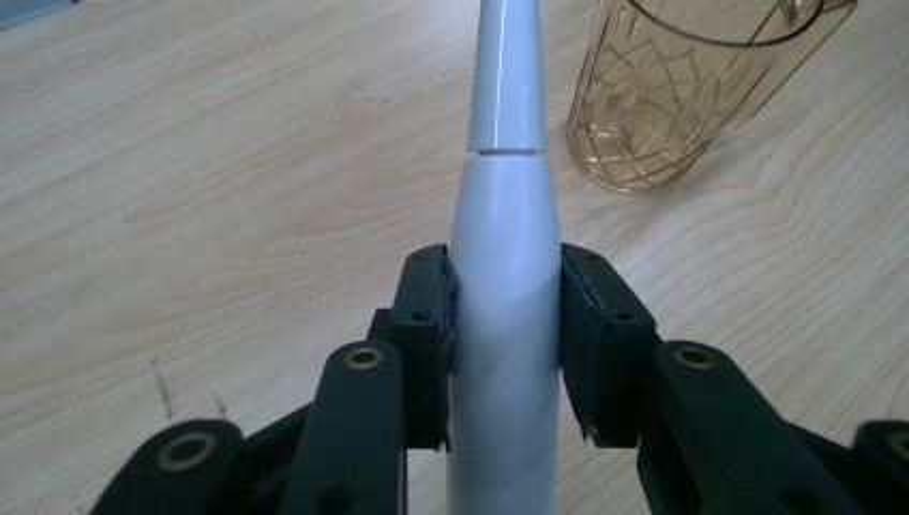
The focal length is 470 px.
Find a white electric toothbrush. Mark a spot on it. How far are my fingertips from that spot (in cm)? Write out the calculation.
Where the fingertips would meet: at (494, 288), depth: about 11.4 cm
White electric toothbrush: at (507, 256), depth: about 8.9 cm
Ahead = object depth - fingertip depth = 8.9 - 11.4 = -2.5 cm
Right of the fingertips: about 0.0 cm
Down from the fingertips: about -0.8 cm
Straight-line distance = sqrt(ahead^2 + right^2 + down^2) = sqrt((-2.5)^2 + 0.0^2 + (-0.8)^2) = 2.6 cm
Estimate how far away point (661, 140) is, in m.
0.209
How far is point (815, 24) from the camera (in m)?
0.160
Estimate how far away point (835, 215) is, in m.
0.243
